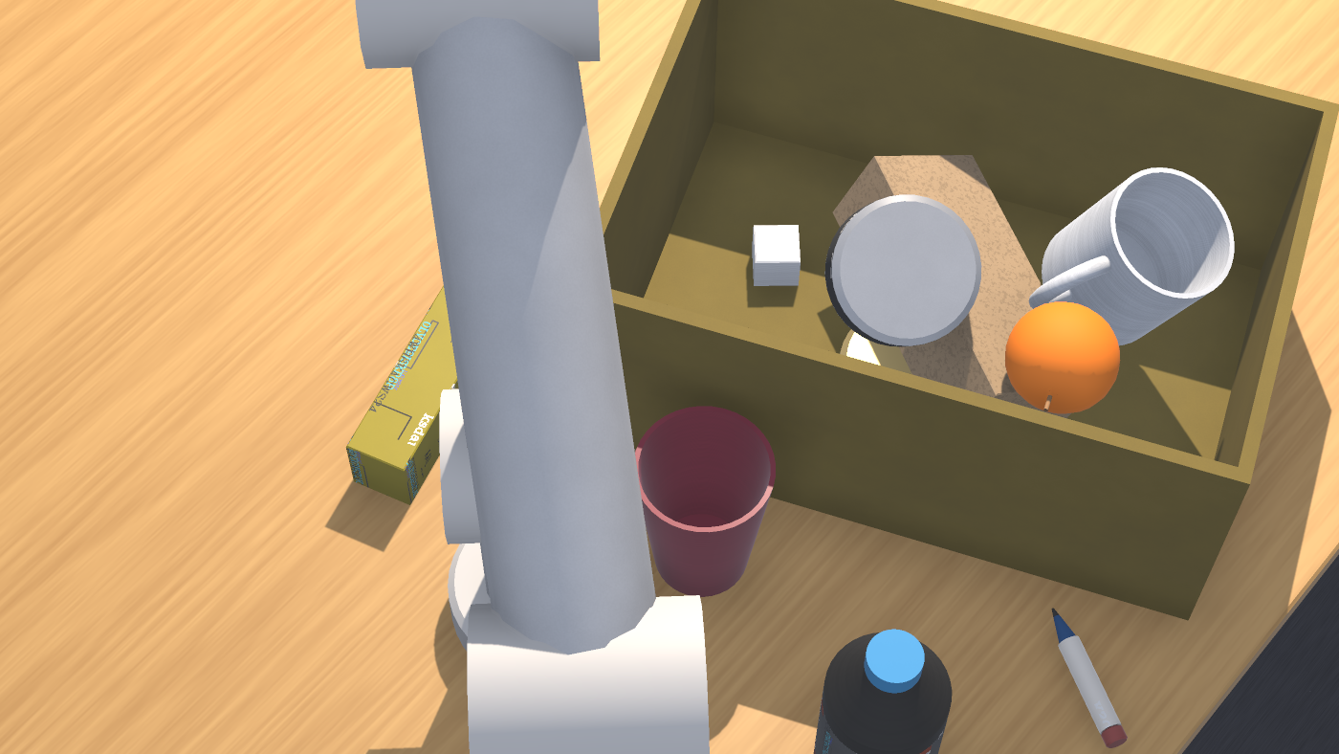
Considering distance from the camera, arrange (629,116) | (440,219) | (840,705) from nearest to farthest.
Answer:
(440,219)
(840,705)
(629,116)

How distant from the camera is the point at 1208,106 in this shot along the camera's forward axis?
4.653ft

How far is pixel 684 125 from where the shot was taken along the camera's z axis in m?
1.490

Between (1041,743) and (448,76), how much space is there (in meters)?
0.655

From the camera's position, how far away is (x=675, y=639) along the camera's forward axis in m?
0.890

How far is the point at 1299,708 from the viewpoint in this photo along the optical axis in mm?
2188

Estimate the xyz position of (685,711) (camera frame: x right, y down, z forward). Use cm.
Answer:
(0.6, 12.1, 88.0)

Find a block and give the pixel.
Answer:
(776, 255)

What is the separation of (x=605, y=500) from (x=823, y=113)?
69.8 centimetres

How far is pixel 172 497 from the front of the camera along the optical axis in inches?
57.12

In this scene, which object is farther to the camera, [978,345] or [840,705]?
[978,345]

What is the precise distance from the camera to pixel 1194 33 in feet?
5.356

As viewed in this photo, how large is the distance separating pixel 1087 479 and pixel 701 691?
0.489 meters

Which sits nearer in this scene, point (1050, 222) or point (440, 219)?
point (440, 219)

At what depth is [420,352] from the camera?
4.759 feet

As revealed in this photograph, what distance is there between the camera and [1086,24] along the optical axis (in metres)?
1.636

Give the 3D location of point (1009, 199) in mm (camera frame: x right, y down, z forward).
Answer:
(219, -114, 1557)

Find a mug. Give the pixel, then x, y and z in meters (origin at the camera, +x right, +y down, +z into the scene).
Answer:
(1153, 240), at (0.289, -0.081, 1.445)

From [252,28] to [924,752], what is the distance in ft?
2.281
